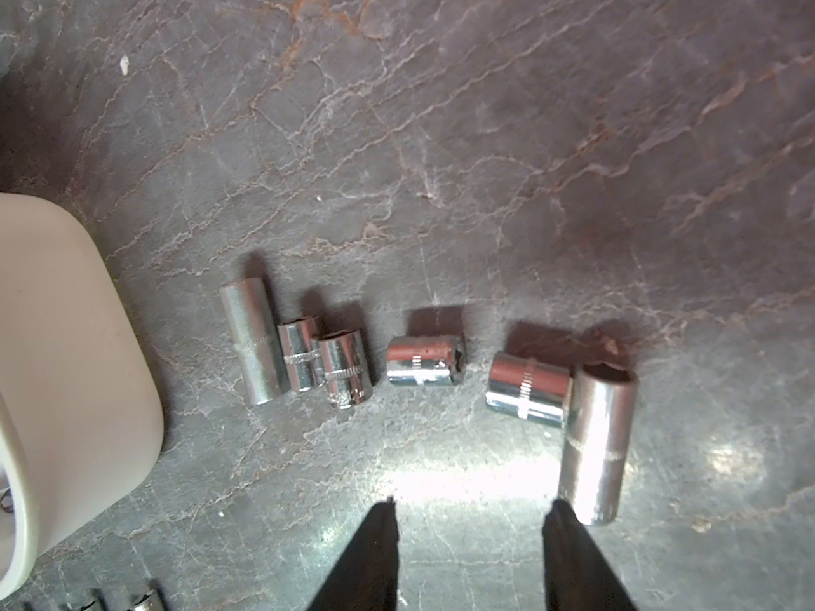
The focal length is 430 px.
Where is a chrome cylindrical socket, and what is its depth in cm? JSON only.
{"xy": [596, 426], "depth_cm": 13.4}
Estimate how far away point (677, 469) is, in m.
0.146
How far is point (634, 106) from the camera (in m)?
0.133
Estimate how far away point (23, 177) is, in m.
0.220
